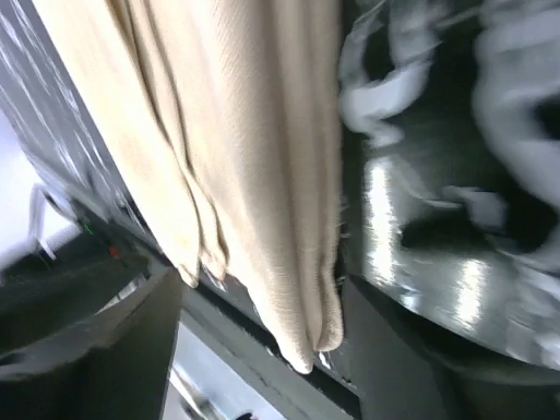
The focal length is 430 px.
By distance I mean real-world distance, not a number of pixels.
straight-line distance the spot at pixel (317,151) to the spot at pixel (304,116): 1.3cm
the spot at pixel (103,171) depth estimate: 38.6cm
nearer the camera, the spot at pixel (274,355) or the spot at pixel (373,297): The spot at pixel (373,297)
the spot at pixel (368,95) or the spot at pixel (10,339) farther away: The spot at pixel (10,339)
